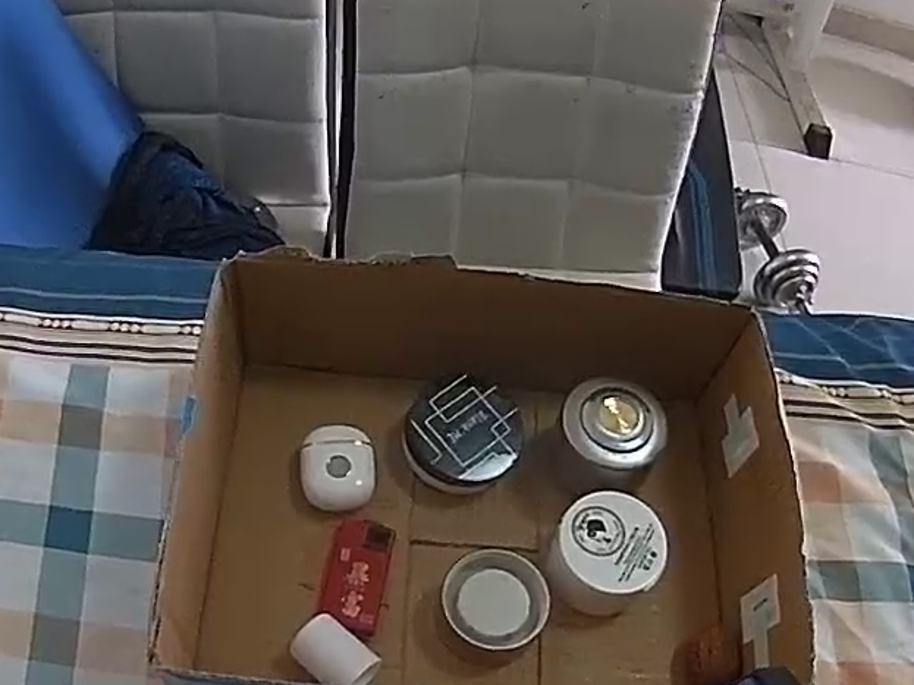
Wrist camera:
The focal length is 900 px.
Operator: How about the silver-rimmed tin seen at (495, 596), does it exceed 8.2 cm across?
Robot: no
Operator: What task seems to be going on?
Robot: Sorting or picking small items in a box
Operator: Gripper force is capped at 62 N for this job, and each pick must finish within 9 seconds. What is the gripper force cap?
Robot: The gripper force is capped at 62 N.
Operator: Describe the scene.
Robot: An open cardboard box sits on a plaid cloth and holds several small items, including round containers, a white case and a red rectangular item. Behind it are pale padded panels and some blue fabric. A dumbbell lies on the light floor to the right.
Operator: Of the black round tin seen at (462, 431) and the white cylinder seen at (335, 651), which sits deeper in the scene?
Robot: the black round tin
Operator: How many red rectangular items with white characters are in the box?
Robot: Just one
